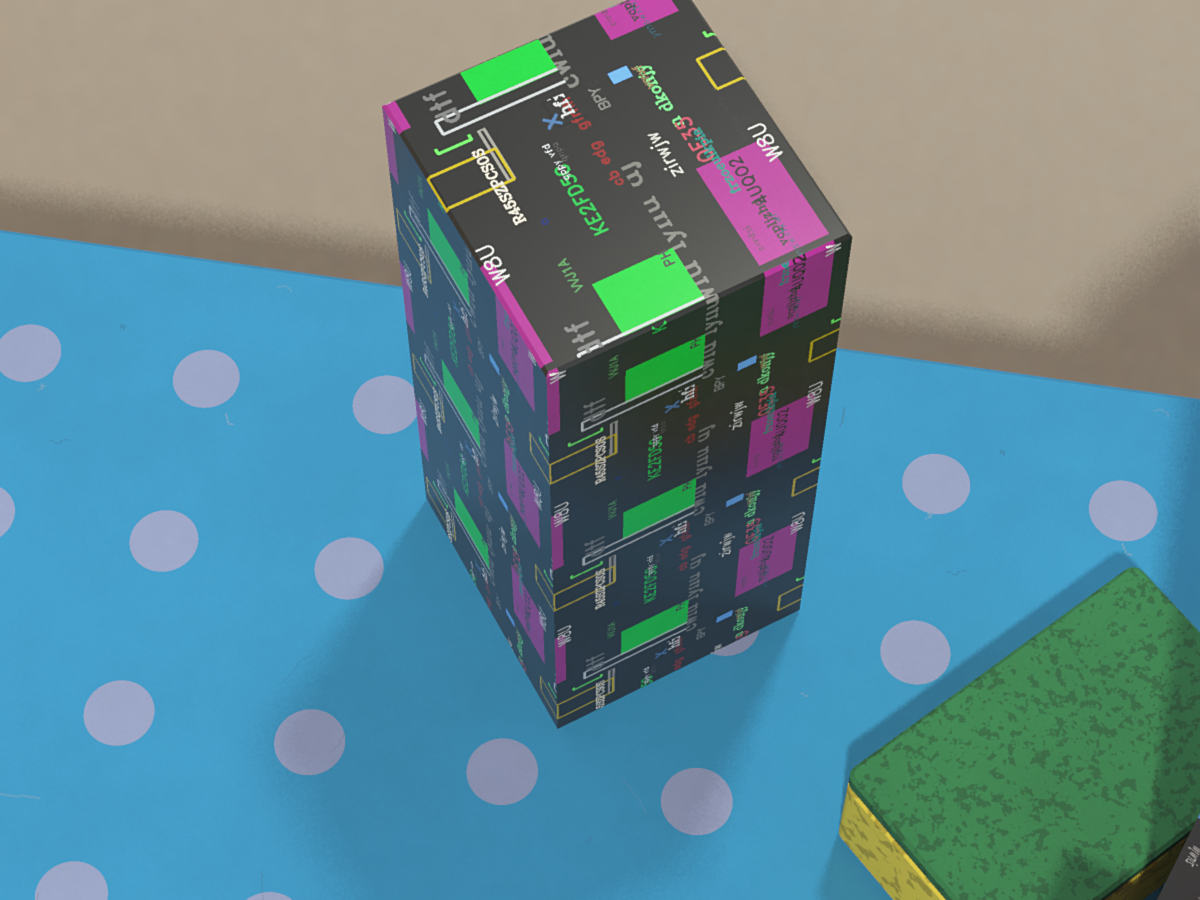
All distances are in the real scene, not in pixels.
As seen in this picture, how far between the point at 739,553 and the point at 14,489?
0.202 m

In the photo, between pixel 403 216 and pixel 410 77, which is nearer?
pixel 403 216

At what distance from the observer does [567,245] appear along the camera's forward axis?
0.604 metres

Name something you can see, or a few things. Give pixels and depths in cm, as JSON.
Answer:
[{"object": "box", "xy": [616, 344], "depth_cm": 59.3}]

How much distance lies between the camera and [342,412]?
794mm

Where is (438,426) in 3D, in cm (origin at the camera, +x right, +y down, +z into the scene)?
(-3.9, -0.6, 72.0)

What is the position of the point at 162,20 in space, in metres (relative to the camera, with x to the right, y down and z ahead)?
(-0.191, -0.188, 1.288)

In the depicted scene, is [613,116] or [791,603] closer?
[613,116]

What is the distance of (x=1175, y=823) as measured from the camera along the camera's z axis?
2.282 feet

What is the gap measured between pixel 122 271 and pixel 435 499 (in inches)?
4.66

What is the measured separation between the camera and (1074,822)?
69.6 centimetres

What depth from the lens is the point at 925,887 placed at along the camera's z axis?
27.53 inches

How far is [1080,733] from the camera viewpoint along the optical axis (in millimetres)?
706

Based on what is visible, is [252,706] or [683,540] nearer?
[683,540]

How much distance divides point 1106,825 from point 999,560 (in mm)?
99

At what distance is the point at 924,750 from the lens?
70.4 cm

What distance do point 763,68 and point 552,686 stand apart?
567 mm

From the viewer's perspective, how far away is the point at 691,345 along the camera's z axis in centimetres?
61.0
